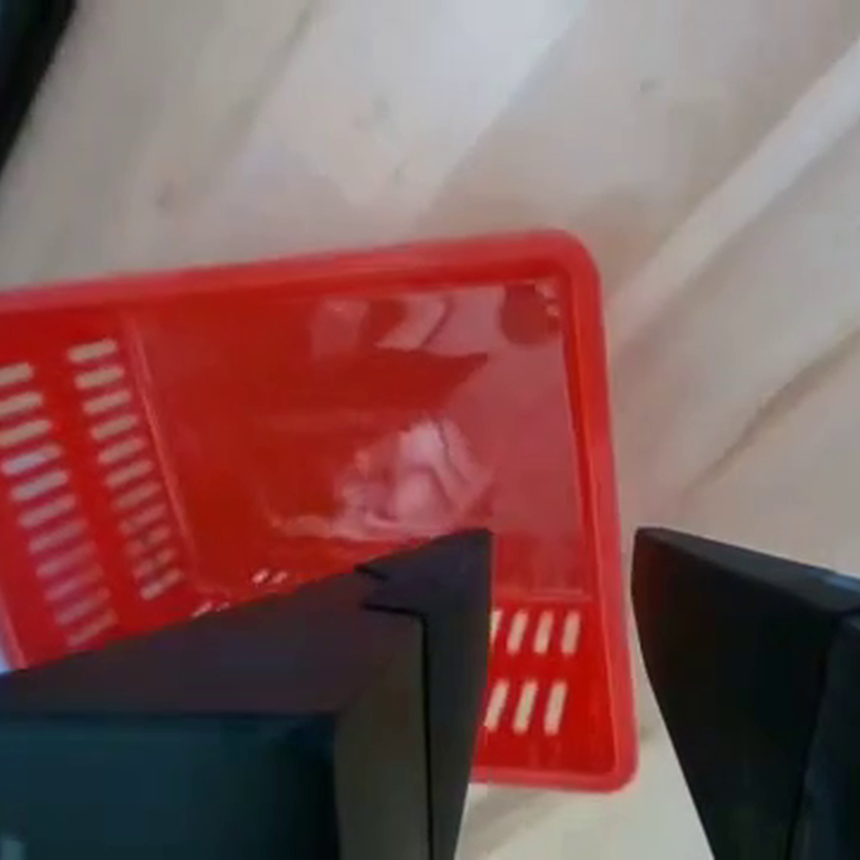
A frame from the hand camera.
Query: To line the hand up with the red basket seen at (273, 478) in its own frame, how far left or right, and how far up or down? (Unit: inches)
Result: left by 2.8 / down by 1.2
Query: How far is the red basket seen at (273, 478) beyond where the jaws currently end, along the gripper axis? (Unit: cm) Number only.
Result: 10.3
